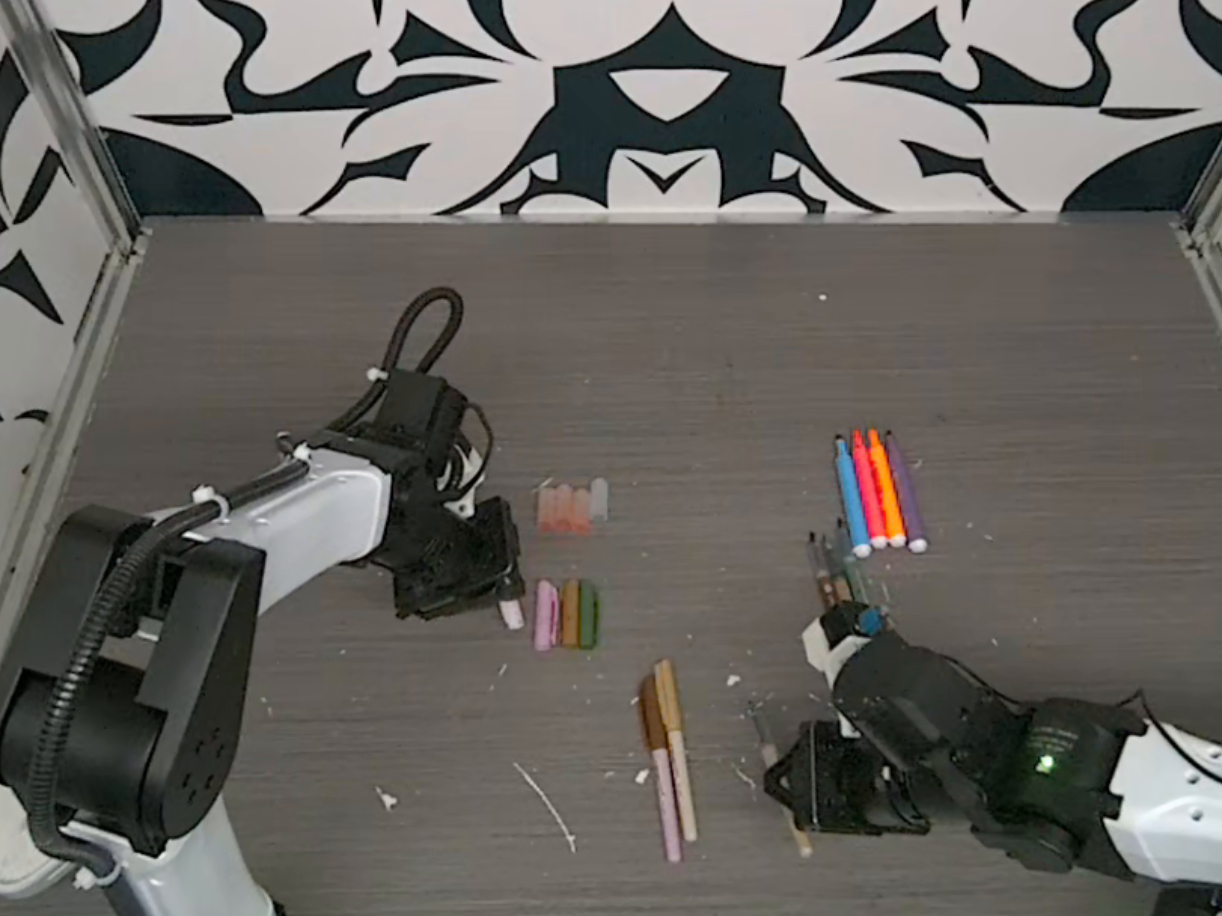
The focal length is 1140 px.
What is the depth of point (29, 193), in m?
1.107
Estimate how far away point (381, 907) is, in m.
0.815
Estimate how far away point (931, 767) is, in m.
0.629
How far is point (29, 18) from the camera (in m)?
1.047
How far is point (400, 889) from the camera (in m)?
0.814
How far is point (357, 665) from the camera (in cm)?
92.0
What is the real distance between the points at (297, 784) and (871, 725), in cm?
45.5
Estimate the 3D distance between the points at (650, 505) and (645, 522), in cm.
1.6
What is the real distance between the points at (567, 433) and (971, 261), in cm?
50.5
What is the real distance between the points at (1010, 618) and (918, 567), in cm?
8.3
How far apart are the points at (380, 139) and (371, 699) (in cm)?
57.6
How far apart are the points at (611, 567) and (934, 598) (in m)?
0.274
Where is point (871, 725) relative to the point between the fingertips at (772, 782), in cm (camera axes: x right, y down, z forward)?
3.3, -9.9, -17.2
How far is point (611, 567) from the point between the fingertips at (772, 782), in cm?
23.2
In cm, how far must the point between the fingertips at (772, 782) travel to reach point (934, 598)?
23.6
